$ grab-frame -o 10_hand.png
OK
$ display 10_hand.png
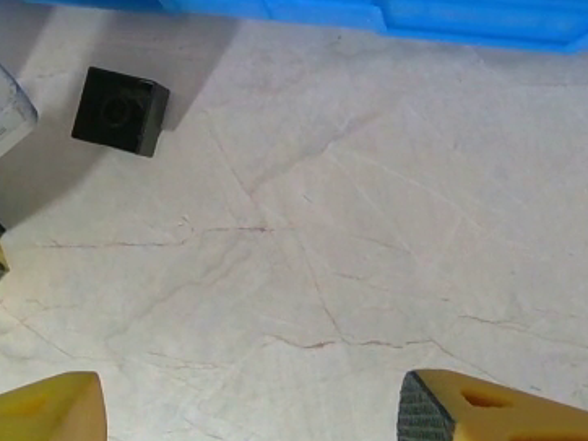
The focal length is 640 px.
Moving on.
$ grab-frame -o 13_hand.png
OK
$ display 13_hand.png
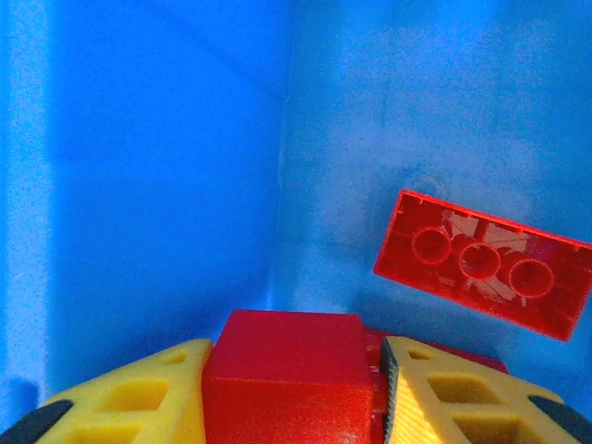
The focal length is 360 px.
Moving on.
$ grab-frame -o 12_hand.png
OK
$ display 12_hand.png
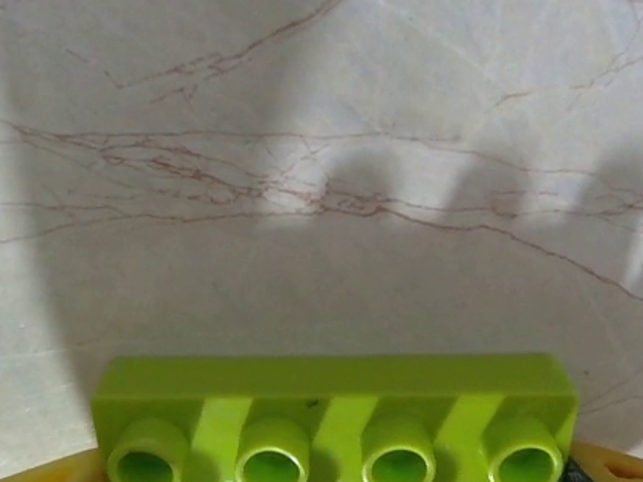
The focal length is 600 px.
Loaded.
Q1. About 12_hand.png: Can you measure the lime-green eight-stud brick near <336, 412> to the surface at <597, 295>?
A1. Estimated: 1.5in.

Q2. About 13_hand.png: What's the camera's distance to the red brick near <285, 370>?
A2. That's 2.9in.

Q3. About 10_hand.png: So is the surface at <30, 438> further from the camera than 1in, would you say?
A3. yes

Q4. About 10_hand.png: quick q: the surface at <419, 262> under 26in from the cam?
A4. yes

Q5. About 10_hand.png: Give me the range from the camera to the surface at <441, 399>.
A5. Around 3.3in.

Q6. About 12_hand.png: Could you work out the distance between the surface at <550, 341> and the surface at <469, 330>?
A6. My estimate is 0.5in.

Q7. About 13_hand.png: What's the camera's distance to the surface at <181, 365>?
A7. Looks like 3.0in.

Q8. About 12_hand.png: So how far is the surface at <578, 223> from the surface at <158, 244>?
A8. Roughly 2.2in in a straight line.

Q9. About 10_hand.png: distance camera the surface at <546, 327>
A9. It's 10.4in away.

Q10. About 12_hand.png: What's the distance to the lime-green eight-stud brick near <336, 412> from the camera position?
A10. It's about 3.1in away.

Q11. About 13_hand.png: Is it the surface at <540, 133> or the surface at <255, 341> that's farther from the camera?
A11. It's the surface at <540, 133>.

